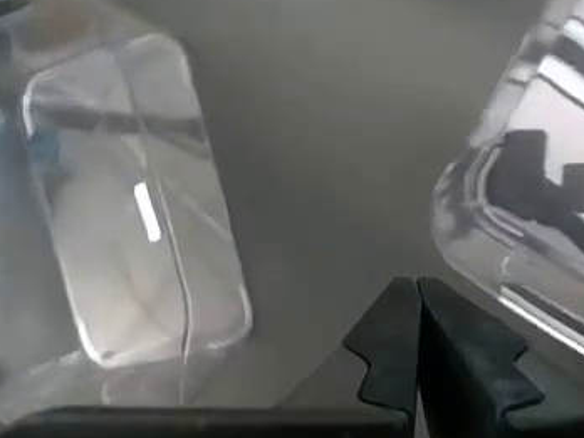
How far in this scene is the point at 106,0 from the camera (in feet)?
1.337

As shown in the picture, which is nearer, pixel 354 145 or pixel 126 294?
pixel 354 145

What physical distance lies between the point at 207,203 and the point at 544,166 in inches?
8.99

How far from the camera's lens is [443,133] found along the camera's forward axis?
332 mm

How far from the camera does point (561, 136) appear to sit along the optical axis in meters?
0.306

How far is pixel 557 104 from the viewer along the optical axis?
30.5 centimetres

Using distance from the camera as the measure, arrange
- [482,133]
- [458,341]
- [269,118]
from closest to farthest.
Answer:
[458,341], [482,133], [269,118]

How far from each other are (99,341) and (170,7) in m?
0.256

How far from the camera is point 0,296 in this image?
47.6cm

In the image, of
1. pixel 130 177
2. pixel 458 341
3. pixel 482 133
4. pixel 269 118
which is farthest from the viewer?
pixel 130 177

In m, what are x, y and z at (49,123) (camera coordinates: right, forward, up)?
(-0.182, 0.438, 0.073)

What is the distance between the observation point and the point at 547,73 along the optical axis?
0.305m

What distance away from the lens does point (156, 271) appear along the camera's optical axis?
0.419 m

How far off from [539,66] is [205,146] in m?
0.227

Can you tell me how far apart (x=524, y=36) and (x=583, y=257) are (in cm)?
13.8

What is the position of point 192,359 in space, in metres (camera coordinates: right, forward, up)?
(-0.071, 0.418, -0.103)

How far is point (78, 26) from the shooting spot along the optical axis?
0.419m

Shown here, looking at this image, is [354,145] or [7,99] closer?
[354,145]

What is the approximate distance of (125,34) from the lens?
0.405 meters

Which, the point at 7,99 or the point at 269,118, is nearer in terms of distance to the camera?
the point at 269,118

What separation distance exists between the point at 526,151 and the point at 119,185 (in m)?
0.288

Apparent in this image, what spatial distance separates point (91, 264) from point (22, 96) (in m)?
0.140

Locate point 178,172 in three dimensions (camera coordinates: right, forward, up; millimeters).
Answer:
(-79, 402, 34)
